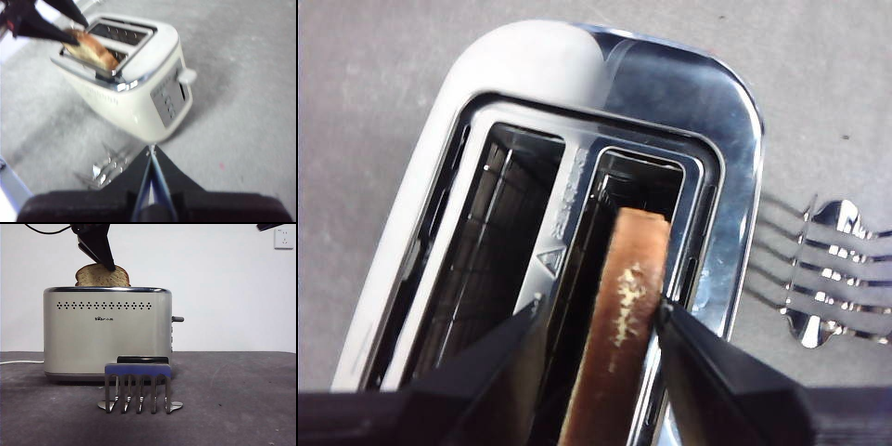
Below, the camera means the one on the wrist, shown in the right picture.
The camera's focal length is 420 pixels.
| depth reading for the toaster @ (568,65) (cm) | 19.2 |
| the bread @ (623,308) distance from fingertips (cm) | 1.2 |
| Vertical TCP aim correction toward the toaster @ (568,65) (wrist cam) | up |
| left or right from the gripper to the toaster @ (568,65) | left |
